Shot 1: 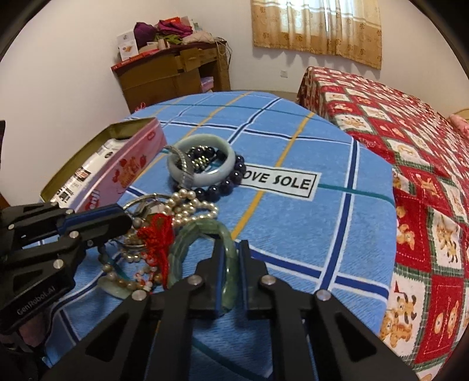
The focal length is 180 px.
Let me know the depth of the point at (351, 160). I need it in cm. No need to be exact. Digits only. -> 15
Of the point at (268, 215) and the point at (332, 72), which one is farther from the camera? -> point at (332, 72)
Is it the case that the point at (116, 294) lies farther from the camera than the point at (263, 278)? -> yes
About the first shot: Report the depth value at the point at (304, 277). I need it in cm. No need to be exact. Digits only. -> 10
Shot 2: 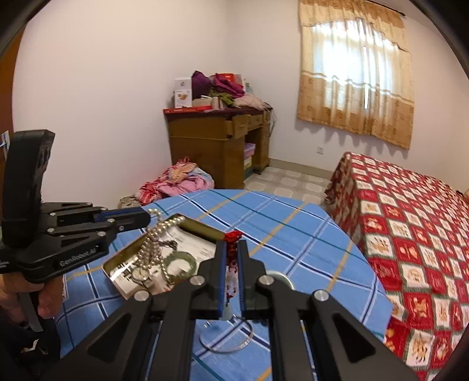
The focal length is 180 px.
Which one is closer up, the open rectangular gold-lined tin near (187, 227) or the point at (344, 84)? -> open rectangular gold-lined tin near (187, 227)
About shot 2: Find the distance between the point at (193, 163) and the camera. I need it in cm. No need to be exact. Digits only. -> 139
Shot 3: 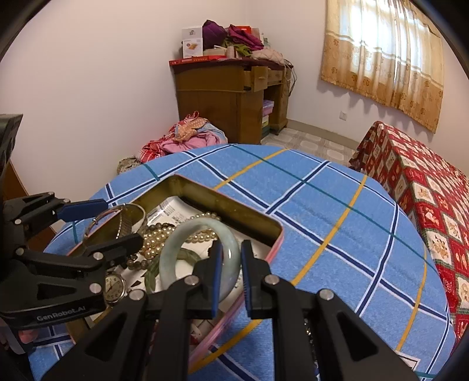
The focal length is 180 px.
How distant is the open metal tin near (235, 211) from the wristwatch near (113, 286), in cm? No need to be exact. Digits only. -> 15
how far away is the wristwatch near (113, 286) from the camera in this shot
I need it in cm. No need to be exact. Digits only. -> 14
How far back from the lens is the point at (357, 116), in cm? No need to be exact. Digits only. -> 143
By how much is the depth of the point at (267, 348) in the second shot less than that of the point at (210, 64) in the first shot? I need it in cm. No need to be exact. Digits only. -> 127
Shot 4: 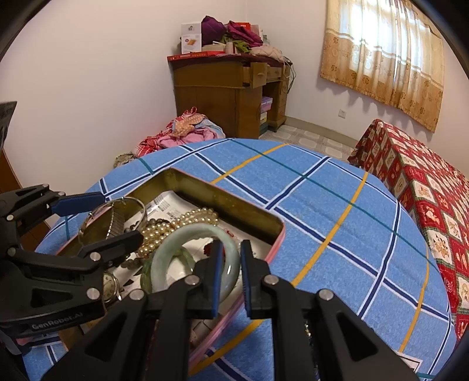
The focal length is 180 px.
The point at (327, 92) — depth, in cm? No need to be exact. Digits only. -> 147
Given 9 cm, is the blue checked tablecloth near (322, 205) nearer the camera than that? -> no
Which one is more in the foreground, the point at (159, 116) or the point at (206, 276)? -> point at (206, 276)
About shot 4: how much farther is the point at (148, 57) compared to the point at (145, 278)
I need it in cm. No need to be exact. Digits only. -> 67
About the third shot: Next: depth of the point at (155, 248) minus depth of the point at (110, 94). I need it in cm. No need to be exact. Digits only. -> -56
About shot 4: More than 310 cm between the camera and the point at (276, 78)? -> no
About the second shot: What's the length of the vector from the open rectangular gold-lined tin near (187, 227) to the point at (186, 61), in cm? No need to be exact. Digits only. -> 164
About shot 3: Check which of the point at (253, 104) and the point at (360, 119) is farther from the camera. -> point at (360, 119)
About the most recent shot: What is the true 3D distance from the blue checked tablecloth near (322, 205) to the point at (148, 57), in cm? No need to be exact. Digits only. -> 128
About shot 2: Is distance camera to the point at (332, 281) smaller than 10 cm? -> no
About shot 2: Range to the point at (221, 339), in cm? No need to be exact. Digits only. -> 19
